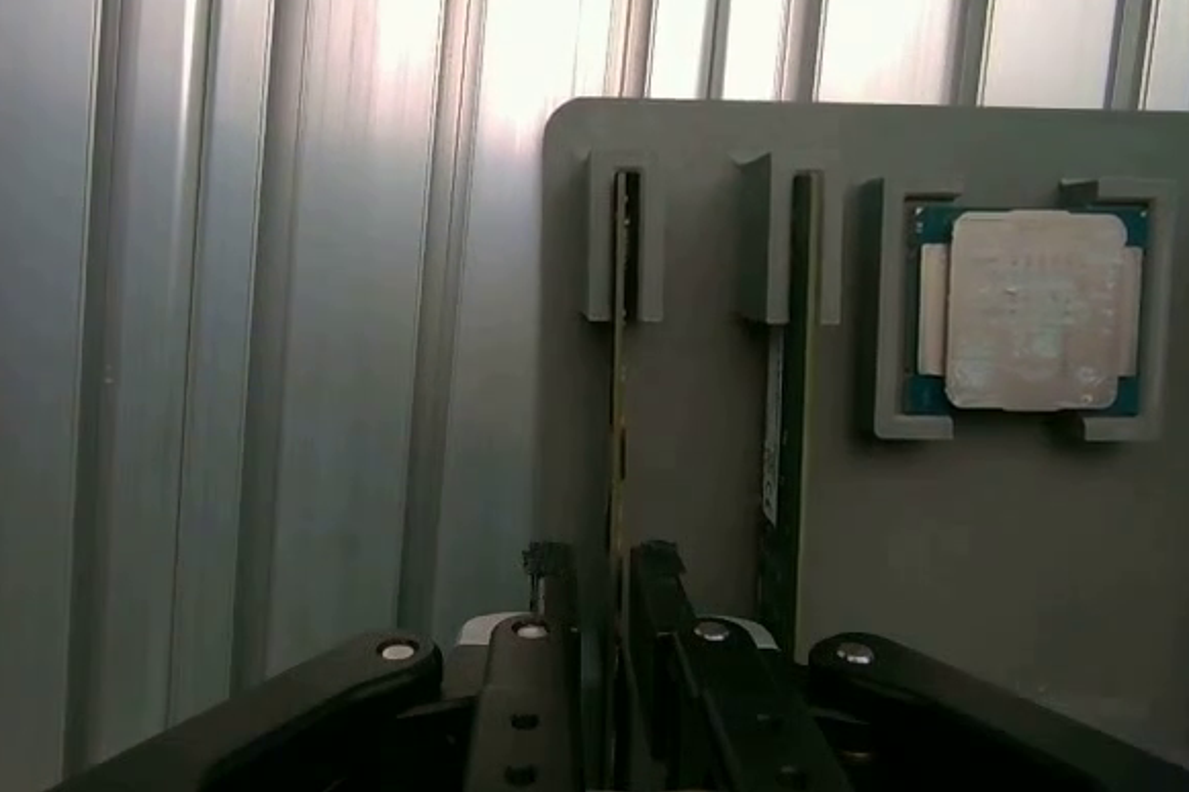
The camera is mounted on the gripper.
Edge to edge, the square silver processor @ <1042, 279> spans 0.043m.
